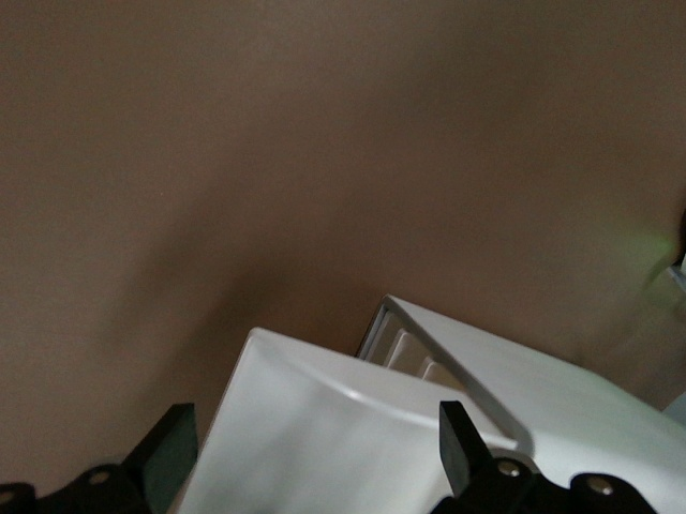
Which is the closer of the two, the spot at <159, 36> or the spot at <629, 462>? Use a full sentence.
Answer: Of the spot at <159, 36> and the spot at <629, 462>, the camera is closer to the spot at <629, 462>.
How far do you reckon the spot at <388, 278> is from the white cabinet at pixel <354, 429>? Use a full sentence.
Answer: The real-world distance between the spot at <388, 278> and the white cabinet at pixel <354, 429> is approximately 24.3 centimetres.
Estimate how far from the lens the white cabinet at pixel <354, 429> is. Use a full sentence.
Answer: From where the picture was taken, the white cabinet at pixel <354, 429> is about 28.2 centimetres away.
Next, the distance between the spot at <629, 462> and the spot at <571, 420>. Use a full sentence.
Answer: Between the spot at <629, 462> and the spot at <571, 420>, the distance is 4.1 centimetres.
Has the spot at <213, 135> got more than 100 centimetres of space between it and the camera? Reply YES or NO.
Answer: NO.
